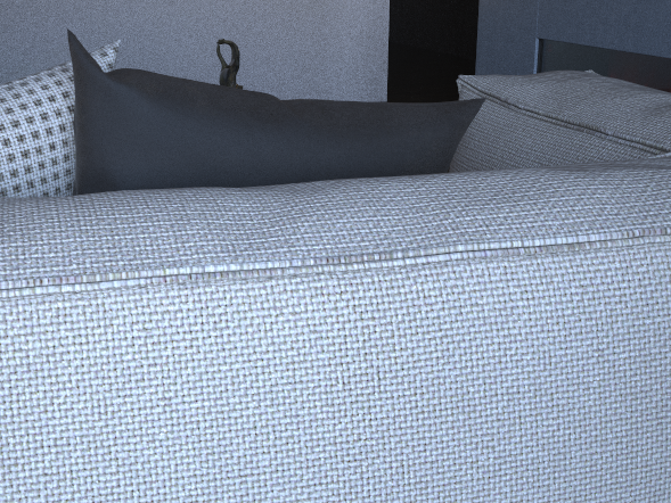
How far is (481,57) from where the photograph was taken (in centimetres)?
399

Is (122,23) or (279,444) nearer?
(279,444)

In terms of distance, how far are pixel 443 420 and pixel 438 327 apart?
7cm

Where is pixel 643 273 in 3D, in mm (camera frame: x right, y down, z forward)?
(246, 18, 834)

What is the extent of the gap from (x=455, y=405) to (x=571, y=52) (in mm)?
2781

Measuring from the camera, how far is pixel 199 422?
28.9 inches

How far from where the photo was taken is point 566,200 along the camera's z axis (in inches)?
34.2

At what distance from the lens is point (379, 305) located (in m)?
0.77

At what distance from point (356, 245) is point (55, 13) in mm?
5157

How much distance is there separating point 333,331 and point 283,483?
120 mm

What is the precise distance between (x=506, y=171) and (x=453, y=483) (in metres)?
0.30

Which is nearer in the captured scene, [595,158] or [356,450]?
[356,450]

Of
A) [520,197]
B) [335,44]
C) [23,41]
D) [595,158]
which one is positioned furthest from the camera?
[335,44]

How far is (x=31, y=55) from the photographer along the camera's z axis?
18.2 feet

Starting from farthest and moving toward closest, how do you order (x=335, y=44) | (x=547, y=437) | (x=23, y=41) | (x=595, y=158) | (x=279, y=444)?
(x=335, y=44) → (x=23, y=41) → (x=595, y=158) → (x=547, y=437) → (x=279, y=444)

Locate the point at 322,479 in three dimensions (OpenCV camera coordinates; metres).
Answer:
(-0.01, 0.17, 0.76)

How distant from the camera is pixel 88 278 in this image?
0.72 m

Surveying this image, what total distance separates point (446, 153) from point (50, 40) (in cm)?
487

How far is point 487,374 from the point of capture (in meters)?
0.79

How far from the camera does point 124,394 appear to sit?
0.72 m

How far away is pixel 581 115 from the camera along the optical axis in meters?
1.45

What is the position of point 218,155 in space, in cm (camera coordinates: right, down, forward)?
(-12, -10, 100)
